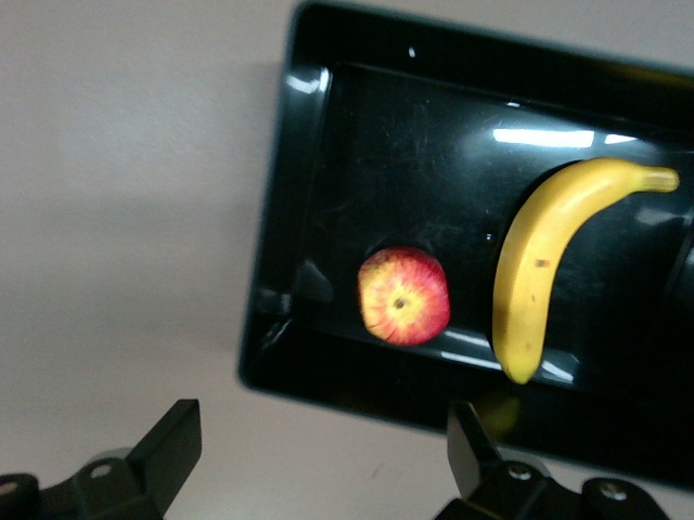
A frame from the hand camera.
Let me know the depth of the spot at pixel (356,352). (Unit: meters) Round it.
The spot at pixel (356,352) sits about 0.36 m away.

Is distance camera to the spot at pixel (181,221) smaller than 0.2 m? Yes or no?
no

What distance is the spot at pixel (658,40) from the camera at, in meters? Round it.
Around 0.30 m.

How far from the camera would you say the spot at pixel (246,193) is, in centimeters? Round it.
About 35 cm from the camera.

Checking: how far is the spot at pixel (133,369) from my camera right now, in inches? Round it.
Close to 16 in.

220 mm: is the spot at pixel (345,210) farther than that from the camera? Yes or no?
yes

